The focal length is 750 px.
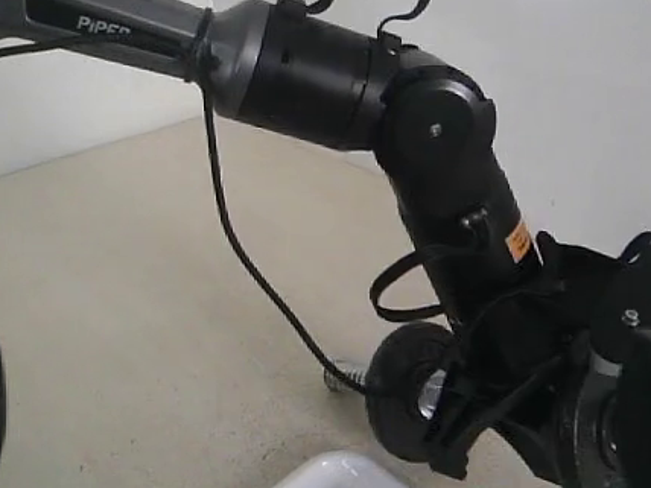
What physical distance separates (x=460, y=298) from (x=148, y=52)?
208 millimetres

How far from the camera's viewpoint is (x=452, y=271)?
402 mm

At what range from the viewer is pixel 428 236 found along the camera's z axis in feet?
1.301

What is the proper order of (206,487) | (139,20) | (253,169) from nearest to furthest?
(139,20) → (206,487) → (253,169)

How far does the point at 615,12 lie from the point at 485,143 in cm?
36.1

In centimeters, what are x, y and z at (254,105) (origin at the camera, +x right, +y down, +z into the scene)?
(-3.5, -6.8, 36.4)

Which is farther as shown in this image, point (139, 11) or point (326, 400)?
point (326, 400)

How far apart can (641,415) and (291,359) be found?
55.5cm

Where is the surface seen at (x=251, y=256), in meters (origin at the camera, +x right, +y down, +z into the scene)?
(-0.079, 0.013, 0.805)

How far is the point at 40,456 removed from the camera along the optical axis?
0.559 metres

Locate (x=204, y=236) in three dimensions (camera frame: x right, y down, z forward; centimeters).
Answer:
(-13.7, -0.9, 85.2)

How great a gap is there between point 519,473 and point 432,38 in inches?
18.25

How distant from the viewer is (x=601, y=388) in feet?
1.243

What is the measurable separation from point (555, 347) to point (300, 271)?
410 millimetres

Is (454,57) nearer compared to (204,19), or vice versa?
(204,19)

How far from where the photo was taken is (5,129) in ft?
3.138

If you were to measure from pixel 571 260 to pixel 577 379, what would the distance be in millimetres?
66

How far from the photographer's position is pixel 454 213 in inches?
15.03

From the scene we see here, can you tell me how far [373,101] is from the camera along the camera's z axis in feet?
1.194

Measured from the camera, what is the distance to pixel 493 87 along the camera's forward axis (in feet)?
2.533

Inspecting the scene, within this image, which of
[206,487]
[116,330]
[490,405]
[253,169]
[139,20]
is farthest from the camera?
[253,169]

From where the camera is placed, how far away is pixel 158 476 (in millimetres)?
544

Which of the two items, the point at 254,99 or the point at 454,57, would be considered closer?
the point at 254,99
